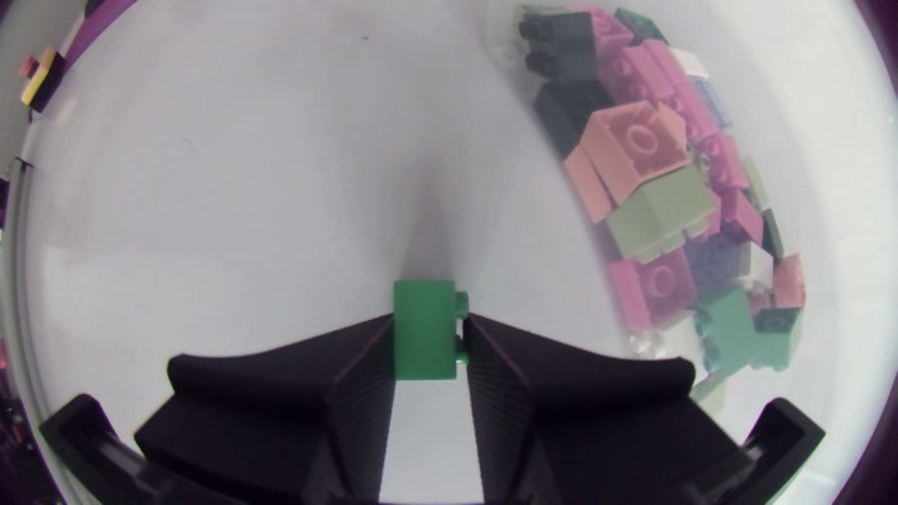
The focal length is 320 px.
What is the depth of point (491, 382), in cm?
6.9
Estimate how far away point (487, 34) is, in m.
0.148
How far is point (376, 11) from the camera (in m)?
0.159
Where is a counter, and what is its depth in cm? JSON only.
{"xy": [240, 184], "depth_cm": 13.3}
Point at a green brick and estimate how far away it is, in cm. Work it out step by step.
Position in the image: (424, 330)
Edge pixels: (430, 279), (430, 379)
Apparent size = 379 - 279 = 100 px
True size ≈ 3.2 cm
Depth = focal length * true size / apparent size = 320 * 3.2 / 100 = 10.2 cm
